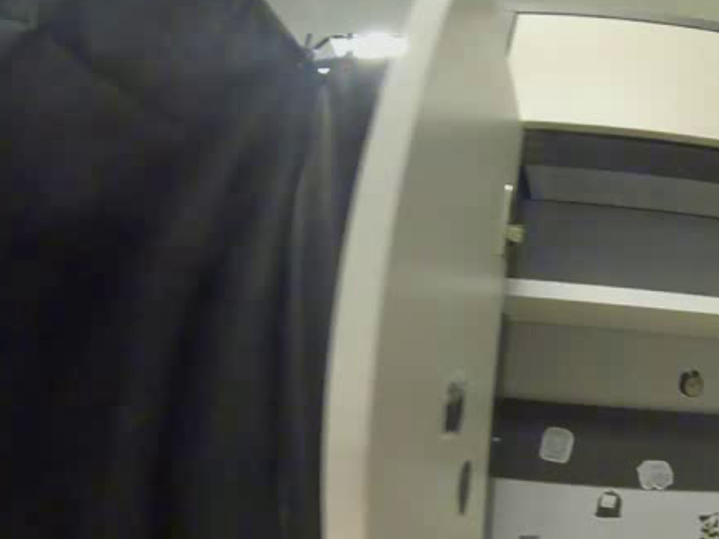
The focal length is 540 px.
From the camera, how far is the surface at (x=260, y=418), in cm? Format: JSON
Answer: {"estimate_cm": 90.2}
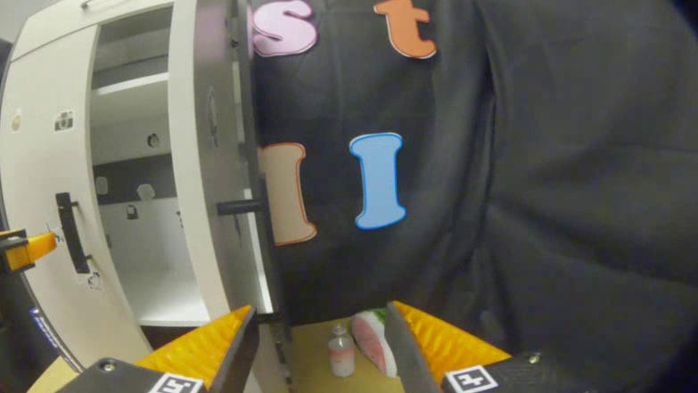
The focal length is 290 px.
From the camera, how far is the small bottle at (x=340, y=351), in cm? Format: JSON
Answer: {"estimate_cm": 53.5}
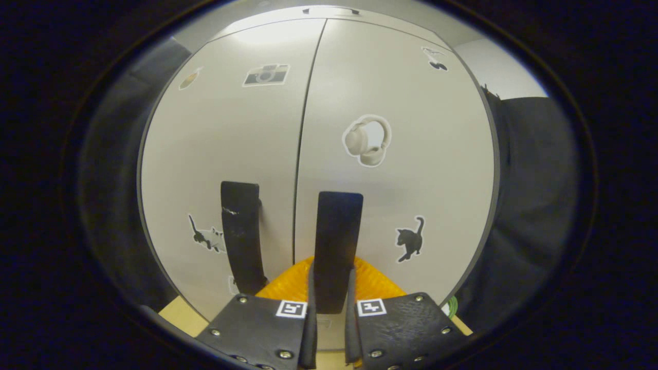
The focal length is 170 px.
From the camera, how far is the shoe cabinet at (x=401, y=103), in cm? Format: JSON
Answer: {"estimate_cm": 13.5}
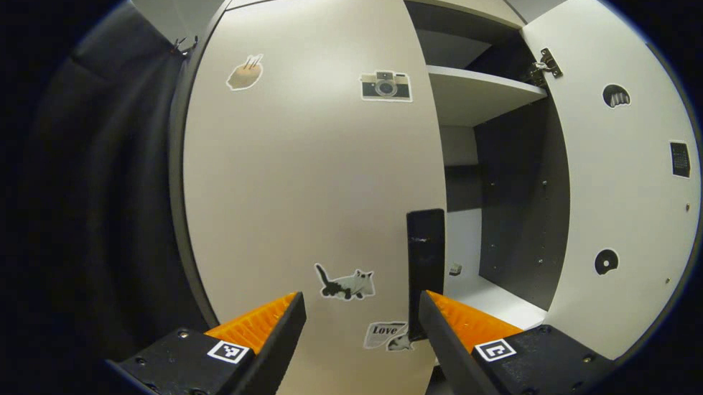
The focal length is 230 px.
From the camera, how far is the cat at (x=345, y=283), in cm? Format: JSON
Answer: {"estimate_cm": 19.1}
